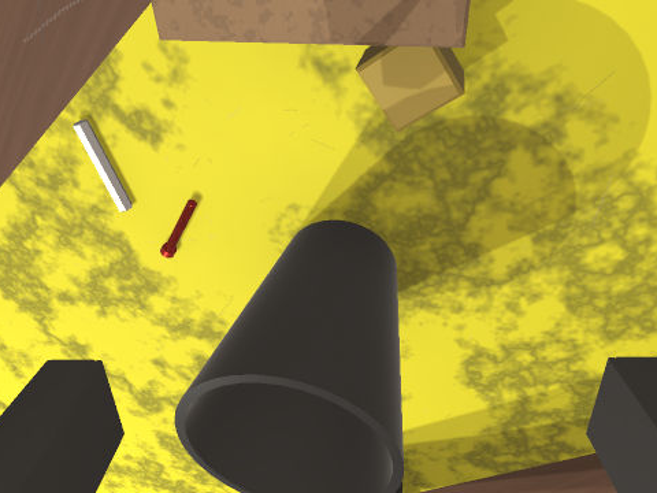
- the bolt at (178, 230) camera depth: 20.6 cm
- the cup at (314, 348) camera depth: 13.0 cm
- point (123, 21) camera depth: 16.4 cm
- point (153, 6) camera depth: 10.9 cm
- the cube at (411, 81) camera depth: 13.4 cm
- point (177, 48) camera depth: 16.5 cm
